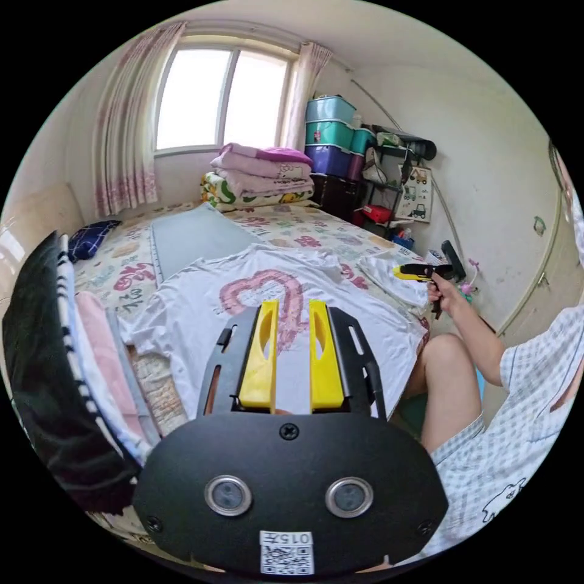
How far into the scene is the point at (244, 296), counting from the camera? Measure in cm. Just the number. 48.0
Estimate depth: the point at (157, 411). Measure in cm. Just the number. 23.3
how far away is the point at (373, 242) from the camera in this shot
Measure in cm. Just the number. 104.7
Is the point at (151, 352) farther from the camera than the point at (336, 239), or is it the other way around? point at (336, 239)
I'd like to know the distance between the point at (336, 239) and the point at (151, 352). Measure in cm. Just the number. 100.0
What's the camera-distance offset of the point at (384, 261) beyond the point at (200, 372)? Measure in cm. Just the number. 44.5
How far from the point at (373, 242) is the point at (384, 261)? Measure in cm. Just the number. 37.6
